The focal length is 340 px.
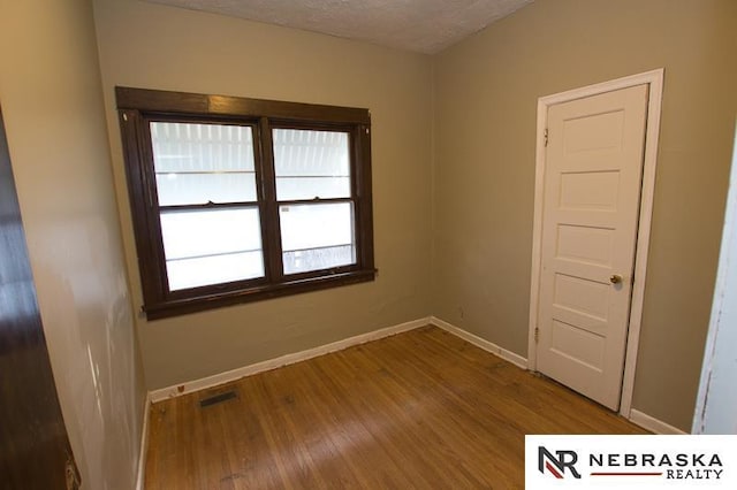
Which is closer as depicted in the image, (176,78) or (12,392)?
(12,392)

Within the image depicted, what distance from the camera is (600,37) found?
2057 mm

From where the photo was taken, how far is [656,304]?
1968 mm

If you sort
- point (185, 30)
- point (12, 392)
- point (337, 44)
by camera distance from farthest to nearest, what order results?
point (337, 44)
point (185, 30)
point (12, 392)

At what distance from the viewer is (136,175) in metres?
2.25

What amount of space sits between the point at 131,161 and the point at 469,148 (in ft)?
8.65

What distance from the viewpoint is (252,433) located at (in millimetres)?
2141

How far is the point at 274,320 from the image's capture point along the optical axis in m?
2.87

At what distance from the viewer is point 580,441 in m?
1.48

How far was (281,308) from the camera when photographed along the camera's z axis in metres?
2.89

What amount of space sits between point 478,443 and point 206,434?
1.69m

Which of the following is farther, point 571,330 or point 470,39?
point 470,39

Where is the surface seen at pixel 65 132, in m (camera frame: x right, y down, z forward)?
(-1.07, -0.40, 1.19)

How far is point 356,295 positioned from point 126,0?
2.73m

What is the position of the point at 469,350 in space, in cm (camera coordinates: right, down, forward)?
(94, 98, 313)

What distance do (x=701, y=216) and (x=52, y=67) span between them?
290 centimetres

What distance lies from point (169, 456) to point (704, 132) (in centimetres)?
341

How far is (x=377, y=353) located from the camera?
3.11 metres

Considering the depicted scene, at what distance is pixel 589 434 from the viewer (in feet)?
6.58

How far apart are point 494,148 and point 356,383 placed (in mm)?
2231

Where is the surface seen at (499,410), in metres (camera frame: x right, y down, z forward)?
(0.89, 1.12, 2.28)

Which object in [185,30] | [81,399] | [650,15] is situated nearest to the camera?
[81,399]
